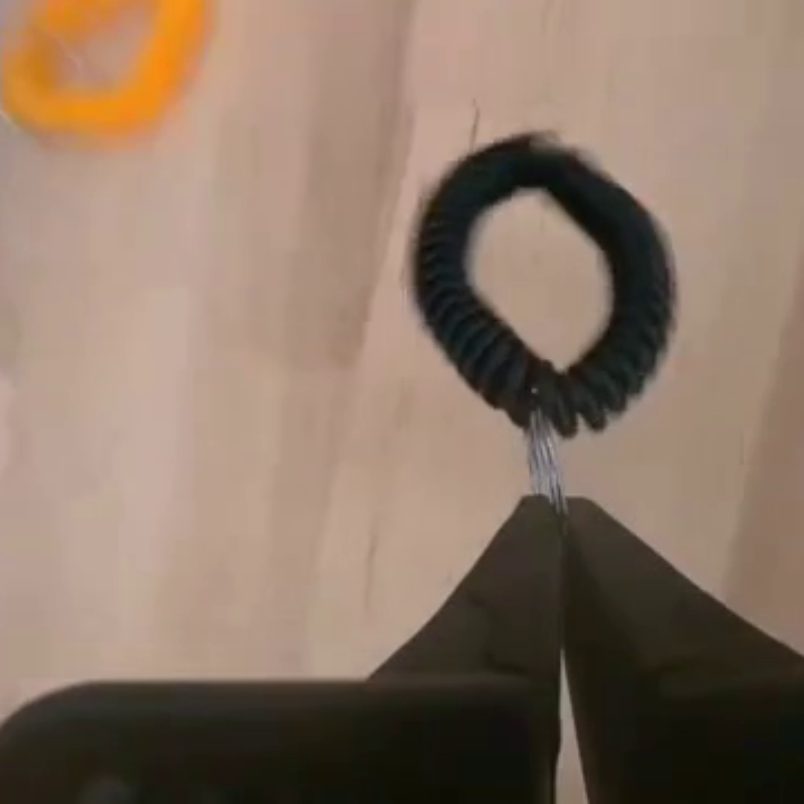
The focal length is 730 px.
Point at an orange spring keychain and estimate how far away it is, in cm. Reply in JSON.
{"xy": [63, 110], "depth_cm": 18.5}
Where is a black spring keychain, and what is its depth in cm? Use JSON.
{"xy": [550, 398], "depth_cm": 12.6}
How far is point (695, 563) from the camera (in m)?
0.194
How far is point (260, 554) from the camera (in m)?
0.197
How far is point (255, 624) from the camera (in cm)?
19.9
